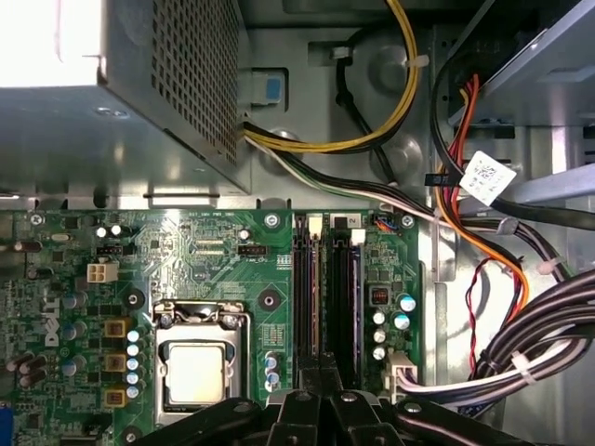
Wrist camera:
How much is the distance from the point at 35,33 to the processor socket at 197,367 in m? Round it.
About 0.17 m
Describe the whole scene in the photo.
The photo looks down into an open desktop computer, with a green circuit board holding a processor and memory sticks. A metal box with a perforated side sits at the upper left, and bundles of black, yellow, red, orange and white cables run along the top and right. Black gripper parts reach in from the bottom edge.
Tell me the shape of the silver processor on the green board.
It is roughly square with slightly rounded corners.
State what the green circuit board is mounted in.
It is mounted inside an open metal computer case.
